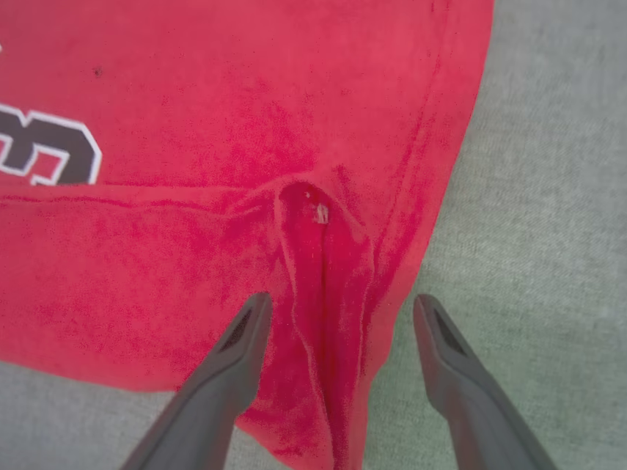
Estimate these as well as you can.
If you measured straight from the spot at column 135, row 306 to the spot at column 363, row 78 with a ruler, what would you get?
123 millimetres.
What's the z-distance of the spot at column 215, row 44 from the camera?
152 millimetres.
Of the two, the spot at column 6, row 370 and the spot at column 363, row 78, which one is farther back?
The spot at column 6, row 370.
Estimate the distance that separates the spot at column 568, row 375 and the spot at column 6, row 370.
226 millimetres.
